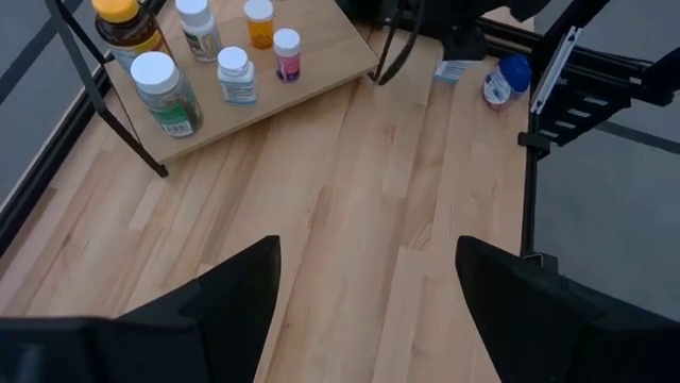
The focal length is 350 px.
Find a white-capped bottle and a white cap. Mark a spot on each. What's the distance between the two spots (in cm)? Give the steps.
White-capped bottle: pixel (235, 65), depth ~ 45.9 cm
White cap: pixel (154, 70), depth ~ 40.4 cm
Offset across the image ~ 8.3 cm
Depth offset = 45.9 - 40.4 = 5.5 cm
Distance = sqrt(offset across the image**2 + depth offset**2) = sqrt(8.3**2 + 5.5**2) = 10.0 cm
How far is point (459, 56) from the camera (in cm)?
49.7
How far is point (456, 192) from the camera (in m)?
0.579
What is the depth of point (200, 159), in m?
0.543
